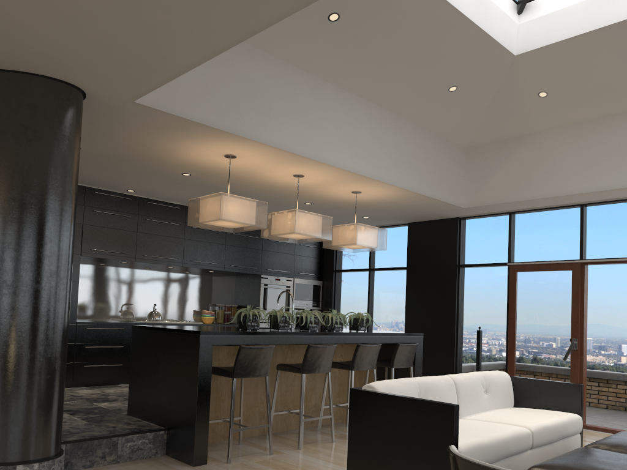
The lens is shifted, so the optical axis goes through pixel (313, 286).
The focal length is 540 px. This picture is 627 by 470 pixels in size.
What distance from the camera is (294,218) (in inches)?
215

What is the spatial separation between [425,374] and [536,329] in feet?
5.93

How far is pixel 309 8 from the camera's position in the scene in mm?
4404

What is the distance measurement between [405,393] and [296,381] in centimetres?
224

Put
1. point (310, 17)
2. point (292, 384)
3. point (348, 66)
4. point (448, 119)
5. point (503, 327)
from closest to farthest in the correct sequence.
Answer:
point (310, 17) < point (348, 66) < point (292, 384) < point (448, 119) < point (503, 327)

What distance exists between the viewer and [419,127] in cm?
649

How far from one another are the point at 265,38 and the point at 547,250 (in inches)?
176

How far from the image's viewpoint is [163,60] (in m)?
3.28

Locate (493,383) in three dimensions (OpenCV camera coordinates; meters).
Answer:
(1.55, 0.83, 4.65)

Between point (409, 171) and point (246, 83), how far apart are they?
2417mm

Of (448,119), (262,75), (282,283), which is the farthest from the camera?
(282,283)

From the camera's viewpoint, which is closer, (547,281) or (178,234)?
(547,281)

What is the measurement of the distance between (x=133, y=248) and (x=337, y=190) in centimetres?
285

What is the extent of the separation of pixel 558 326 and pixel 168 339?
4785mm

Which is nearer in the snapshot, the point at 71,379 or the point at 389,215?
the point at 71,379

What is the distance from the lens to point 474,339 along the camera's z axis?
764 centimetres

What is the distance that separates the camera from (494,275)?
295 inches

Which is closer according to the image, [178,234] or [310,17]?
[310,17]

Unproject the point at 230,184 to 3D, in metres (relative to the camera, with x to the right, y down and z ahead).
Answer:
(-0.98, -1.21, 6.40)

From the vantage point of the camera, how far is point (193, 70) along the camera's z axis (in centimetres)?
430

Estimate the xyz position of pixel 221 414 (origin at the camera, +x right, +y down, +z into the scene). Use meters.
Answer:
(-0.88, 1.21, 5.14)

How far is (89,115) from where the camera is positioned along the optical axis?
4.27 meters

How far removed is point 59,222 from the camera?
142 inches
